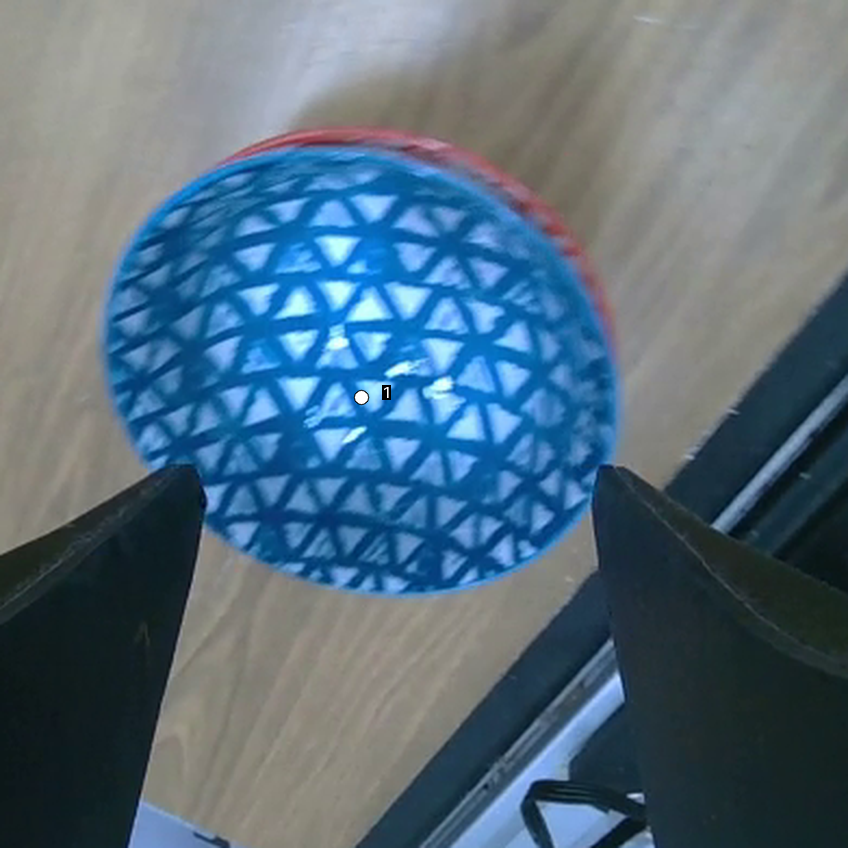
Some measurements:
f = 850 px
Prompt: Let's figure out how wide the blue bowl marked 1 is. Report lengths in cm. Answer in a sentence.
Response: The span of the blue bowl marked 1 from edge to edge is 11.5 cm.

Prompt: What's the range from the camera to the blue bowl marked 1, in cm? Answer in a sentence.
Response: The image puts the blue bowl marked 1 at a depth of 24.2 cm.

